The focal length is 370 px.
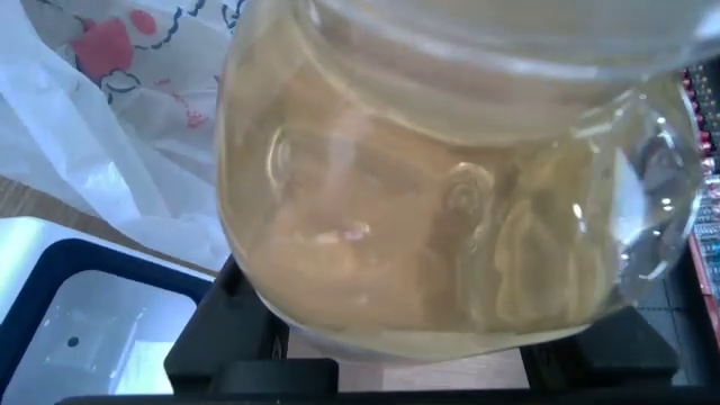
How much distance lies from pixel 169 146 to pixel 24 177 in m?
0.094

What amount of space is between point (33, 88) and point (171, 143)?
120mm

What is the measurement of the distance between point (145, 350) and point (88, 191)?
0.091 meters

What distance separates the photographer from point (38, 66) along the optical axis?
15.5 centimetres

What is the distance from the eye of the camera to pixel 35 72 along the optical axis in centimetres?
15.3

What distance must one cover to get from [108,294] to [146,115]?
0.133 m

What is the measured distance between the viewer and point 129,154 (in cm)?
18.9

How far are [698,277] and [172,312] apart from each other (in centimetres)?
45.5

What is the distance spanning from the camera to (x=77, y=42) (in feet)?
0.753

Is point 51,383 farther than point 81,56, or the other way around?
point 81,56

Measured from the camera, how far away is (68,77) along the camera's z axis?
166 mm

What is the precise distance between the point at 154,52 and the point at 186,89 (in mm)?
31

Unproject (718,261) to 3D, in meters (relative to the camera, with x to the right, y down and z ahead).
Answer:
(0.347, 0.058, 0.352)

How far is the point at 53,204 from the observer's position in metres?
0.204

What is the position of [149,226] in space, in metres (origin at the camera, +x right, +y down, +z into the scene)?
(-0.113, 0.014, 0.197)

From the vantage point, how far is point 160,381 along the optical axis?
0.657 feet

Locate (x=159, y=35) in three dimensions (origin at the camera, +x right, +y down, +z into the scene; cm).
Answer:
(-14.6, -12.1, 26.6)

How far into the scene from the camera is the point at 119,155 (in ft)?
0.603

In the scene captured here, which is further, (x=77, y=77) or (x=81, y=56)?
(x=81, y=56)

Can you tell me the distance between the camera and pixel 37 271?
162 millimetres

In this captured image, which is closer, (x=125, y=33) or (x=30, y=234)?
(x=30, y=234)
